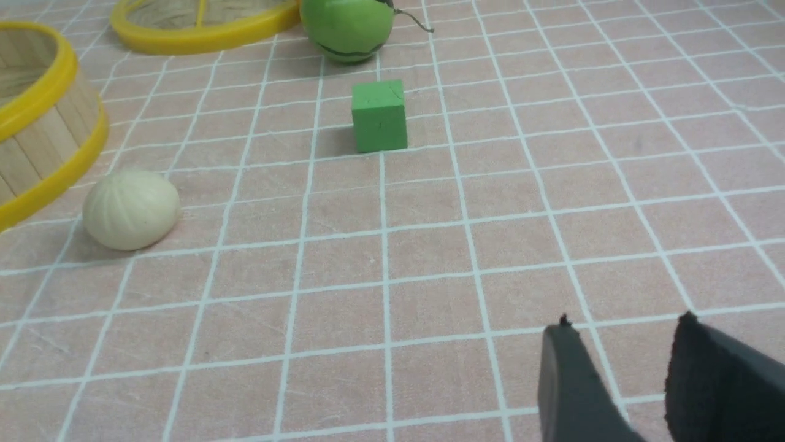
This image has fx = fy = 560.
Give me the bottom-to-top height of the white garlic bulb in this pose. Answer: 0.038 meters
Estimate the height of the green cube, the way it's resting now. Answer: 0.032 meters
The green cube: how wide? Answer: 0.034 meters
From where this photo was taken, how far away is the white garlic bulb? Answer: 0.314 meters
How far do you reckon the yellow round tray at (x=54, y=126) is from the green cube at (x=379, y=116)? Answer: 0.215 meters
